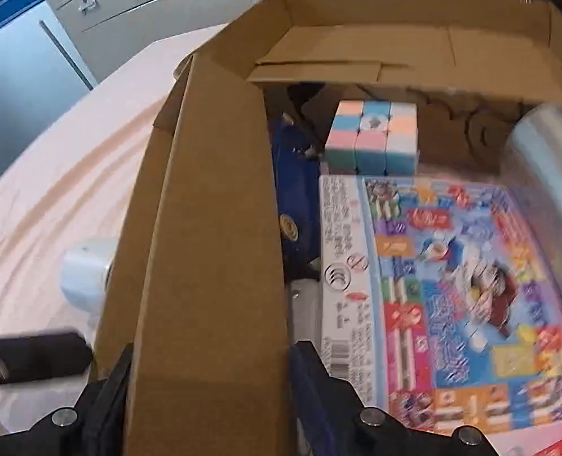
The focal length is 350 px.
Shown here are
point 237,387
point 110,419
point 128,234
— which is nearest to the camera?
point 110,419

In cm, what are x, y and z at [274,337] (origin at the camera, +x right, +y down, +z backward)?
(-0.2, 3.8, -11.6)

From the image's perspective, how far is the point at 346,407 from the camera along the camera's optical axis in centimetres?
8.0

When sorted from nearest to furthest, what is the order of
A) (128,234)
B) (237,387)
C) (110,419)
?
(110,419) < (237,387) < (128,234)

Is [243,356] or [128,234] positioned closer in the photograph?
[243,356]

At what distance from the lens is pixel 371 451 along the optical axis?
6.5 centimetres

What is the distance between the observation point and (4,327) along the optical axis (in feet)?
0.986

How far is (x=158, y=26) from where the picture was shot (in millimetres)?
967

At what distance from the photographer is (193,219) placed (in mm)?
124

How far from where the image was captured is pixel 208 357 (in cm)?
9.6

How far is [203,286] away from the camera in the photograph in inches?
4.33

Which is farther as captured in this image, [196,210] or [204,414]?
[196,210]

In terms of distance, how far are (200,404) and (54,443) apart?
0.043m

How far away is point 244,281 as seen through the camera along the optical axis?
4.79 inches

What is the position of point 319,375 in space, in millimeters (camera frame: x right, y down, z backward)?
(12, 43, -94)

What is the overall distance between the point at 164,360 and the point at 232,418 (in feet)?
0.087

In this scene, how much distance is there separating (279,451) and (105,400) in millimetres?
55

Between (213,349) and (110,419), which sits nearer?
(110,419)

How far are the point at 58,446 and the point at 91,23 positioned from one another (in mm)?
1412

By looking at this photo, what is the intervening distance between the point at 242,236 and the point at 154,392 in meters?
0.071

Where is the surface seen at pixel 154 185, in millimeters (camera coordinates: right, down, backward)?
(-85, -30, -222)

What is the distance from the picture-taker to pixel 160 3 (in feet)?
2.926
